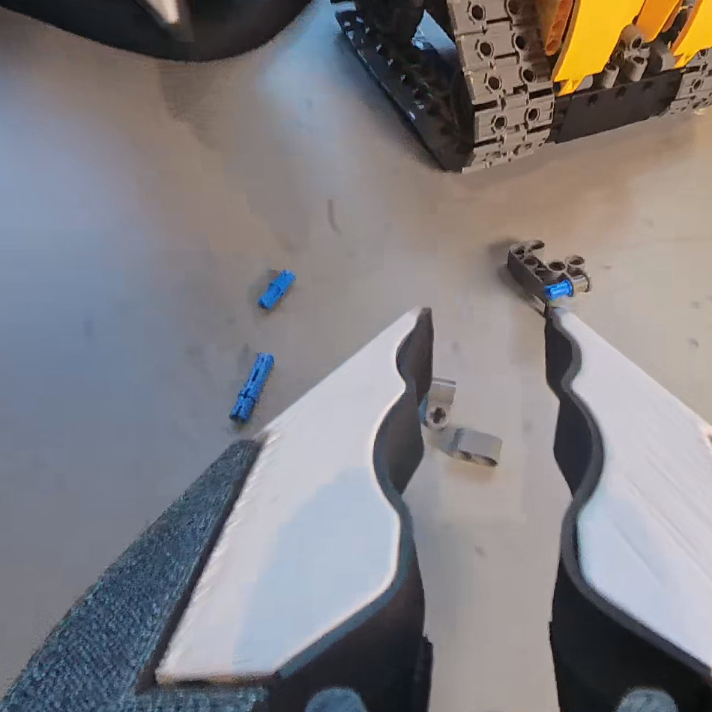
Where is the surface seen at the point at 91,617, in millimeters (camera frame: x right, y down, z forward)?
(-28, 30, 76)

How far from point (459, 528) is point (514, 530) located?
0.057 ft

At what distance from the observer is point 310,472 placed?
3.57 inches

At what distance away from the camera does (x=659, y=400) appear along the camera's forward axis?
0.305 ft

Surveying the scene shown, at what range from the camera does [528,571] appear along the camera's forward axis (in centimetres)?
17.0

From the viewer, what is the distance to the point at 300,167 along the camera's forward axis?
0.26m

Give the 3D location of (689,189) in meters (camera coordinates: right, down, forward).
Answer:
(0.160, -0.079, 0.259)

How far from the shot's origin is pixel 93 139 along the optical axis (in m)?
0.26

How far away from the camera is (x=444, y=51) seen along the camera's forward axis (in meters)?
0.31

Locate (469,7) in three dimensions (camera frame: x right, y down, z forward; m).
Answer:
(0.044, -0.123, 0.215)

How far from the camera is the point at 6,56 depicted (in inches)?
11.27

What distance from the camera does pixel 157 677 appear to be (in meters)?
0.07

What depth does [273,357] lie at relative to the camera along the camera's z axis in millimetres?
210
